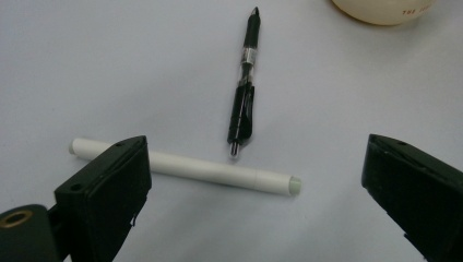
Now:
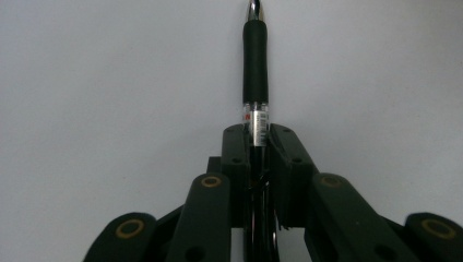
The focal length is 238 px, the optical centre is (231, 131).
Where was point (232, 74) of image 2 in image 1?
[238, 40]
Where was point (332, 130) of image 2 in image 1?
[290, 72]
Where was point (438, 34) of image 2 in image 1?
[350, 40]
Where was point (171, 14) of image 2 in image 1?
[210, 11]
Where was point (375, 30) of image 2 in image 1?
[317, 33]
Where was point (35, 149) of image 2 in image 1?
[116, 55]
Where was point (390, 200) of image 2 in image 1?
[321, 109]
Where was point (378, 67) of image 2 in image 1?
[318, 49]
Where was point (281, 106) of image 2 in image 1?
[263, 57]
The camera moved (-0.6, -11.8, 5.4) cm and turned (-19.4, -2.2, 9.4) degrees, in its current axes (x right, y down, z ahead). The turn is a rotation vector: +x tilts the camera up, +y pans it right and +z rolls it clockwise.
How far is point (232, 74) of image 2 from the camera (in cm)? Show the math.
Match in image 1: (238, 40)
Lens distortion: small
Without the rotation = (238, 40) rotated by (19.4, 2.2, -9.4) degrees = (224, -71)
Parallax in y = -71 - 74 = -145 px
Pixels from centre = -71 - 131 = -202 px
Depth = (focal length · move down - pixels from centre · move ahead) / parallax = (238 · (-11.8) - (-202) · 5.4) / (-145) = (-2808.4 - (-1090.8)) / (-145) = -1717.6 / (-145) = 11.8 cm
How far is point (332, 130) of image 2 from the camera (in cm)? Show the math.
Match in image 1: (290, 72)
Lens distortion: small
Without the rotation = (290, 72) rotated by (19.4, 2.2, -9.4) degrees = (291, -39)
Parallax in y = -39 - 130 = -169 px
Pixels from centre = -39 - 131 = -170 px
Depth = (focal length · move down - pixels from centre · move ahead) / parallax = (238 · (-11.8) - (-170) · 5.4) / (-169) = (-2808.4 - (-918)) / (-169) = -1890.4 / (-169) = 11.2 cm
